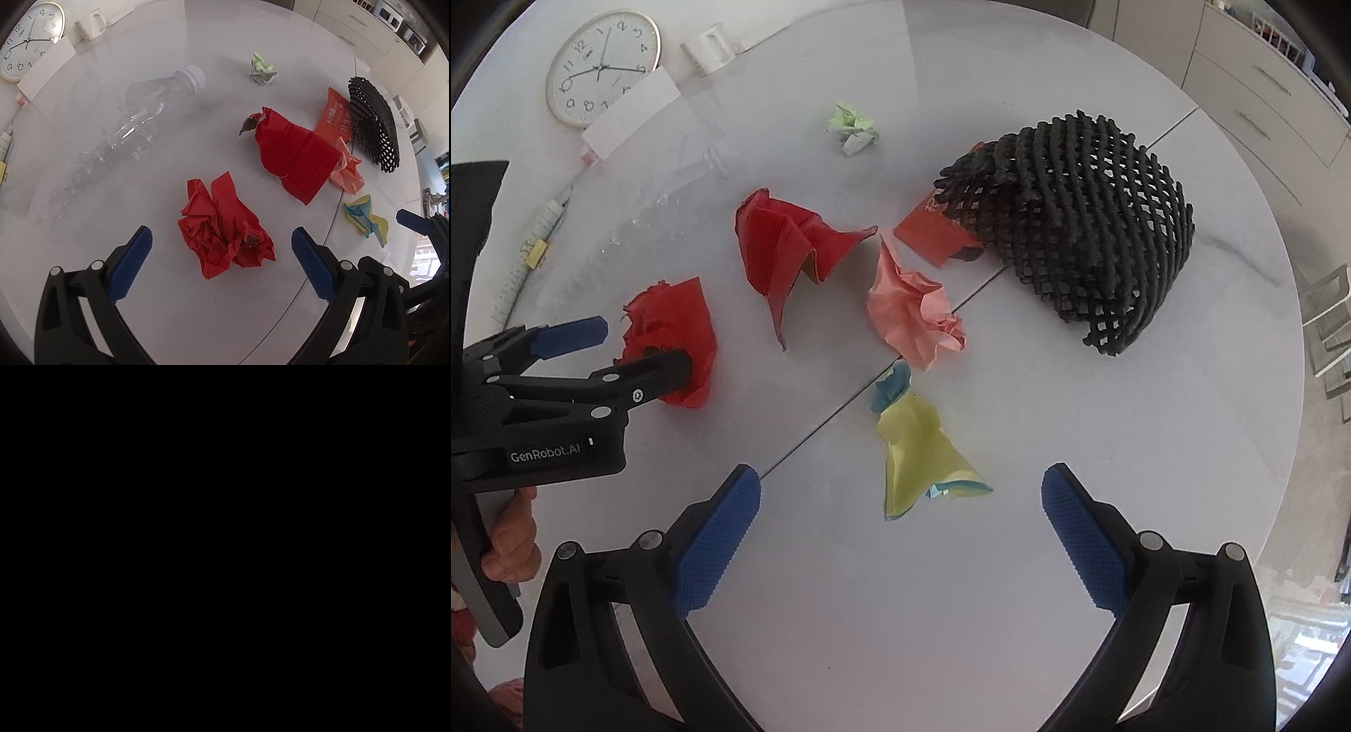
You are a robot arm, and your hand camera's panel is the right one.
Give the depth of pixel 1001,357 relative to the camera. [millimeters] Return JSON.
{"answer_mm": 158}
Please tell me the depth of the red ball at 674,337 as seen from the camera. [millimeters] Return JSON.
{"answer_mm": 162}
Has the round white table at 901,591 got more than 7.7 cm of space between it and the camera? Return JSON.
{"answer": true}
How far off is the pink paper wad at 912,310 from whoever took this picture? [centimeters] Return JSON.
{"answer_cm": 15.3}
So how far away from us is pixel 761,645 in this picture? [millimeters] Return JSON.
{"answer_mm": 128}
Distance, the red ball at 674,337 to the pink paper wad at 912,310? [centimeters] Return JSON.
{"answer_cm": 13.2}
